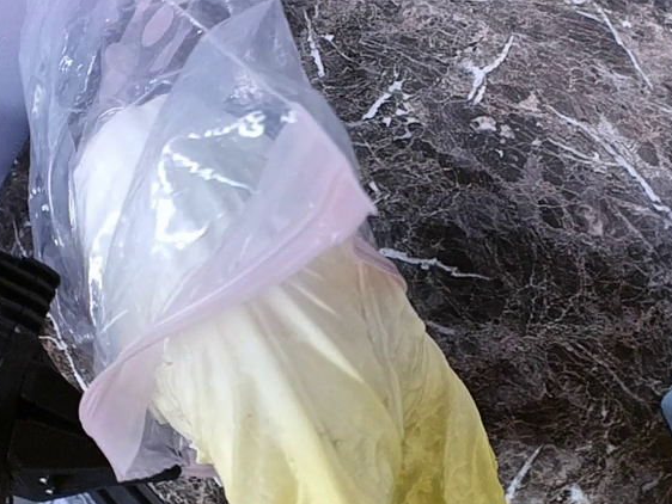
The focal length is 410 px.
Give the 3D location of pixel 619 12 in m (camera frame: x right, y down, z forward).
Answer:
(0.225, -0.187, 0.231)

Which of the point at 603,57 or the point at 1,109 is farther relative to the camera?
the point at 1,109

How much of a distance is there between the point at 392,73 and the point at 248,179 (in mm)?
219

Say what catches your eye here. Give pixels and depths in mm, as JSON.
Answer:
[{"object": "pale napa cabbage", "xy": [293, 422], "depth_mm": 64}]

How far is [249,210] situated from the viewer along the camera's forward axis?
8.4 centimetres

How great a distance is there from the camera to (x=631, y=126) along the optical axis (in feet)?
0.69

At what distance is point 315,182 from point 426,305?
0.15 meters

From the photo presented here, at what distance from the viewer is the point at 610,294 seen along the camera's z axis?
192mm

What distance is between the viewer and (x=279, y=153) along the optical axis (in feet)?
0.31

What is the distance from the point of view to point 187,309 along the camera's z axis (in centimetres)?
7.6

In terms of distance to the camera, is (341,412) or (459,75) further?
(459,75)

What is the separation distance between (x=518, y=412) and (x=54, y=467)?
0.713 feet

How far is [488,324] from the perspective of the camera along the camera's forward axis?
0.685ft

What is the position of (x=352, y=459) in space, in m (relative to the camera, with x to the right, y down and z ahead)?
(0.003, 0.035, 0.064)

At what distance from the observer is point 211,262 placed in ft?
0.26

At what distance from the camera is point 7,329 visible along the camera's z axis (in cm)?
7.1

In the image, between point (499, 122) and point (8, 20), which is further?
point (8, 20)

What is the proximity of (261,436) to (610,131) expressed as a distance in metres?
0.26
